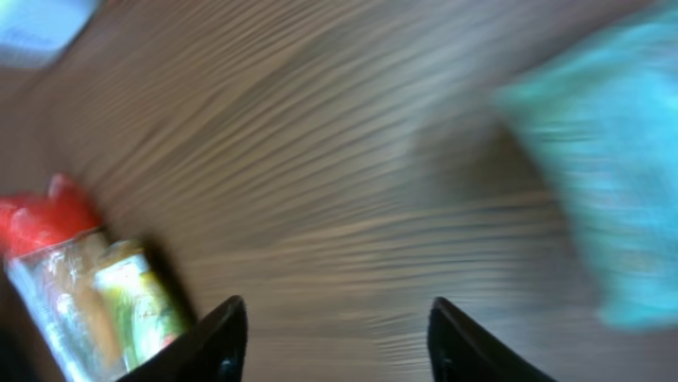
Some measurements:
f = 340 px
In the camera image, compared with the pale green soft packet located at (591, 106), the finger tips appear lower.
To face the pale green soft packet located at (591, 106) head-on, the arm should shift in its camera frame up.
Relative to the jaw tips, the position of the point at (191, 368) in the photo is lower.
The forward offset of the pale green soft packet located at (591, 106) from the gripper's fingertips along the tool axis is 9.8 cm.
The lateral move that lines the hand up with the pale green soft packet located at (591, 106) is 12.5 cm right.
